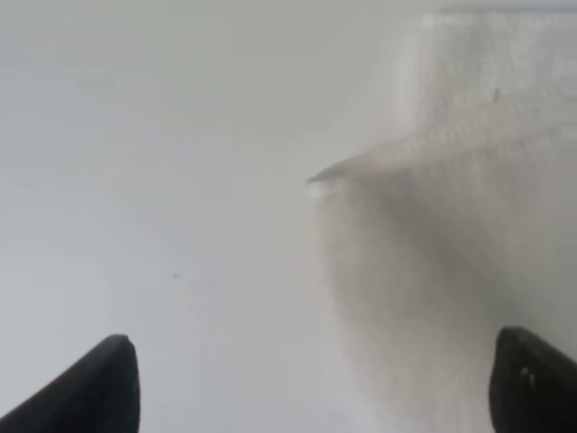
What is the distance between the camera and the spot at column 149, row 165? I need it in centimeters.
22.8
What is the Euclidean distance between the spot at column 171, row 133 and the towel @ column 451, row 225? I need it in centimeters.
11.9
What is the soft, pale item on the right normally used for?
Wiping or drying things
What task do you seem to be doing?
Handling or folding a cloth
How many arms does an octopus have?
An octopus has eight arms.
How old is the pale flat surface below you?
I can't tell its age from a photo.
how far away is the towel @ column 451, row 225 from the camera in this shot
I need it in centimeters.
21.1
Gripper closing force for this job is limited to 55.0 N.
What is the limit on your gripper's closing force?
55.0 N
